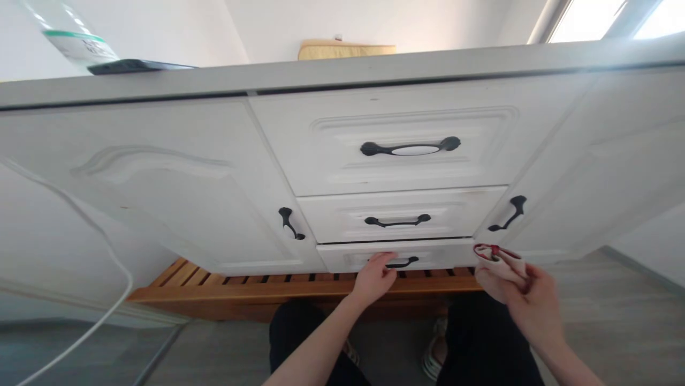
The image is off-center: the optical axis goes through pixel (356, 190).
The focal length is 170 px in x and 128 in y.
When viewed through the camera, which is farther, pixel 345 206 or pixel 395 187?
pixel 345 206

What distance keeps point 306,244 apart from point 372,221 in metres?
0.216

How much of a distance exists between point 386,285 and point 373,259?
2.72 inches

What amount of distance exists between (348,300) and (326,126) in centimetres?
42.3

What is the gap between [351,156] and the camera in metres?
0.244

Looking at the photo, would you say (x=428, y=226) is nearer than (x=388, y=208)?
No

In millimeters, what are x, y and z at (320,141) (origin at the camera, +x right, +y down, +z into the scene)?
(-50, -90, 230)

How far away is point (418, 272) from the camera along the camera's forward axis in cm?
60.5

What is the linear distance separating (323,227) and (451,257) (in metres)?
0.381

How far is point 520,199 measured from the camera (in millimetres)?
325

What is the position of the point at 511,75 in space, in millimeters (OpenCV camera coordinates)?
(167, -164, 178)

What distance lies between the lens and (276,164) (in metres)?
0.262

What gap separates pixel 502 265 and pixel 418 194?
8.32 inches

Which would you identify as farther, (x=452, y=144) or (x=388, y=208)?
(x=388, y=208)

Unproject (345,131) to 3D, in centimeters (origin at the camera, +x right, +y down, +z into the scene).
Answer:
(-1.5, -10.3, 22.0)

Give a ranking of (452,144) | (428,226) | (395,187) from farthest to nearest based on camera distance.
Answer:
(428,226)
(395,187)
(452,144)

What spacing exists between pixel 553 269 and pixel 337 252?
83.0 centimetres

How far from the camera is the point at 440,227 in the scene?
1.286 feet

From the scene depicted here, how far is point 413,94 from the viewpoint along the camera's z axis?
19.1cm

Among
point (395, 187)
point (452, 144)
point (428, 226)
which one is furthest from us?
point (428, 226)

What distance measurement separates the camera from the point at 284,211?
33.2cm

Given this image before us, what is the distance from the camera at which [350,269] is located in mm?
517

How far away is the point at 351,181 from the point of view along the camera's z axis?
28.2cm
